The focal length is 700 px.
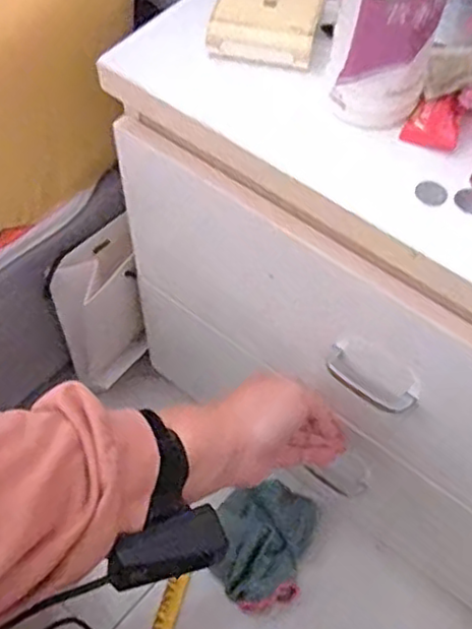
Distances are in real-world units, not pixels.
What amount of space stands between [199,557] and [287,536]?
0.36m

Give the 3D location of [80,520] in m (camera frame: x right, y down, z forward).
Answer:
(-0.083, 0.111, 0.371)

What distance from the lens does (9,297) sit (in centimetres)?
69.6

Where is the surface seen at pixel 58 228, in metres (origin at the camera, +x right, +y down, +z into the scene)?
(-0.175, -0.085, 0.692)

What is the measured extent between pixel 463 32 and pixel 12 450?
1.270ft

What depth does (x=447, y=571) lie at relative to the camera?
730 millimetres

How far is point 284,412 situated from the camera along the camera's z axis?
488 millimetres

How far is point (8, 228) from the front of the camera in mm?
639

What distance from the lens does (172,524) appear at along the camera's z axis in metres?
0.42

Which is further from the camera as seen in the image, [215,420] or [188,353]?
[188,353]

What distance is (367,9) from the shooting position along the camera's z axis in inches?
15.54

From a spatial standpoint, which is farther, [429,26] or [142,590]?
[142,590]

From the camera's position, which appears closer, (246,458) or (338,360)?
(246,458)

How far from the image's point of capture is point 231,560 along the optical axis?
2.417 ft

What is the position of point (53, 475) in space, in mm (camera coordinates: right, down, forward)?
(-97, 85, 367)

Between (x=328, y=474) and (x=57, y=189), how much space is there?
1.226 ft

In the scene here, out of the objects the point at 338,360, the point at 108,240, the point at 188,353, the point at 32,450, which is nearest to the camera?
the point at 32,450

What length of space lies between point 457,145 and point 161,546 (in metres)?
0.30

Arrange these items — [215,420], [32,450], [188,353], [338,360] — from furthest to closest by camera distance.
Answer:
[188,353] > [338,360] > [215,420] > [32,450]

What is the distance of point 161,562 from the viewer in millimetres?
408

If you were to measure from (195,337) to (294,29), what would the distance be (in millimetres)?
433

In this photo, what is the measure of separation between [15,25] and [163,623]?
57.8 cm

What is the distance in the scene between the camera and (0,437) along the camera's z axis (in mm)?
363
